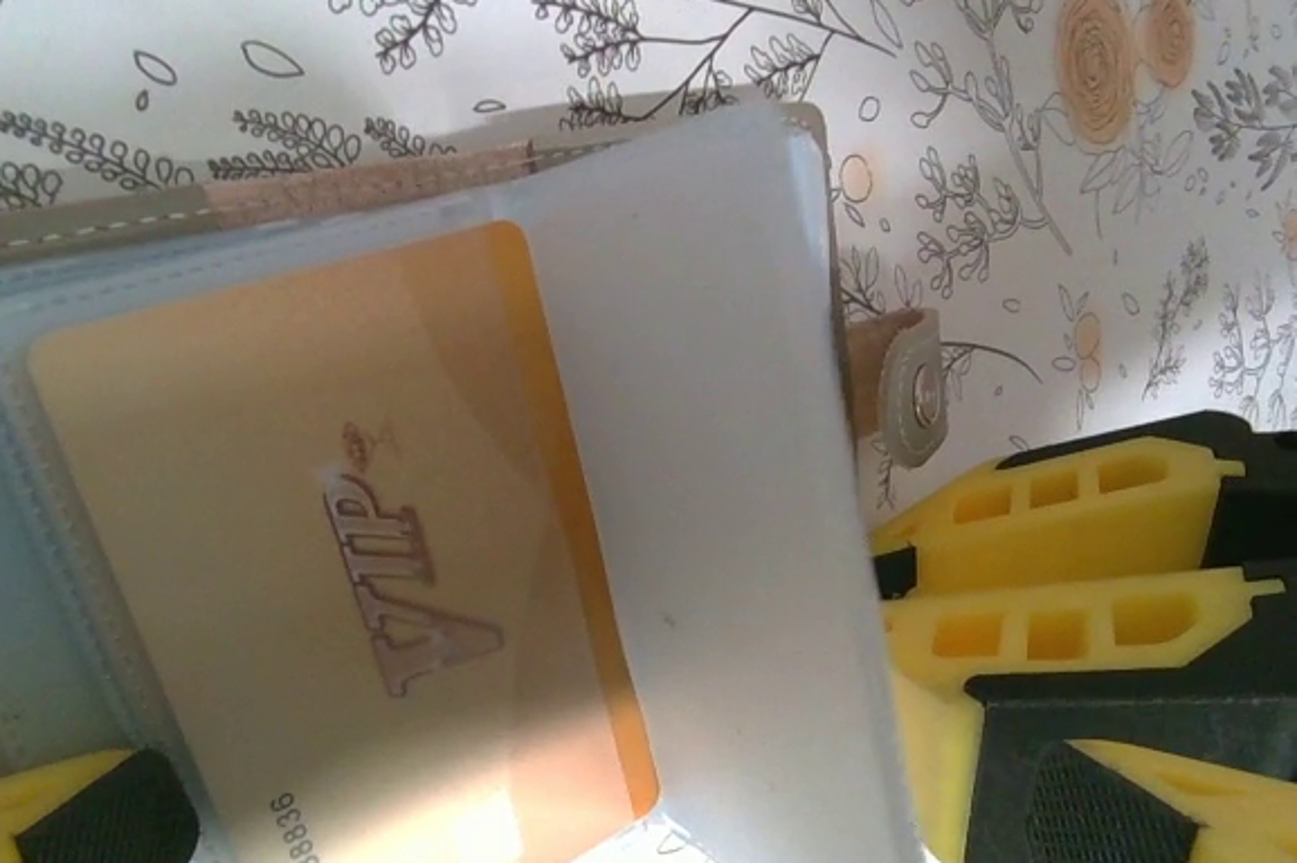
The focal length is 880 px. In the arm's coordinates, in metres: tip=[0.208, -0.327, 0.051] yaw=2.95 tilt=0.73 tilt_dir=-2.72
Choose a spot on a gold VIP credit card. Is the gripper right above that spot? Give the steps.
Gold VIP credit card: pixel (342, 623)
Where the gripper would land: (484, 721)
Gap right in the picture ≈ -0.018 m
Gap up in the picture ≈ 0.016 m
Picture right, in the arm's axes = (cos(yaw), sin(yaw)) = (cos(2.95), sin(2.95)) = (-0.982, 0.190)
Picture up, in the arm's axes = (-sin(yaw), cos(yaw)) = (-0.190, -0.982)
Move = gap right * picture right + gap up * picture up = -0.018 * (-0.982, 0.190) + 0.016 * (-0.190, -0.982) = (0.015, -0.019) m
Goal = tip + move = (0.208, -0.327) + (0.015, -0.019) = (0.223, -0.346) m
Length of the move = sqrt(0.015^2 + (-0.019)^2) = 0.024 m
Lined up (within 0.02 m)? 0.024 >= 0.02, so no
